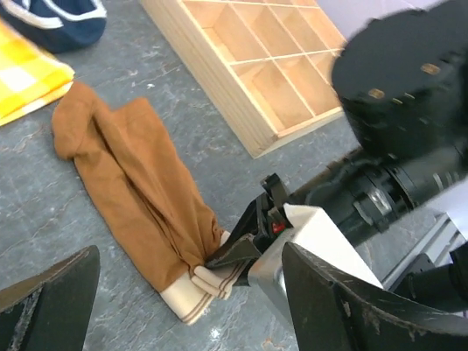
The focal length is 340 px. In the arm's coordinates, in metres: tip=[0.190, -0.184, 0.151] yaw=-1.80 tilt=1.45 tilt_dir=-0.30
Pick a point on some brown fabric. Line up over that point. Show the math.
Brown fabric: pixel (140, 186)
Where the gripper would land: (96, 325)
Gap right in the image: about 0.015 m
Gap up in the image: about 0.117 m
Image right, in the arm's axes = (cos(yaw), sin(yaw)) = (cos(-1.80), sin(-1.80)) = (-0.227, -0.974)
Image up, in the arm's axes = (-sin(yaw), cos(yaw)) = (0.974, -0.227)
Move = gap right * image right + gap up * image up = 0.015 * (-0.227, -0.974) + 0.117 * (0.974, -0.227) = (0.111, -0.041) m
Goal = tip + move = (0.190, -0.184) + (0.111, -0.041) = (0.301, -0.225) m
Distance to move = sqrt(0.111^2 + (-0.041)^2) = 0.118 m
Lined up already (within 0.02 m)? 0.118 >= 0.02, so no
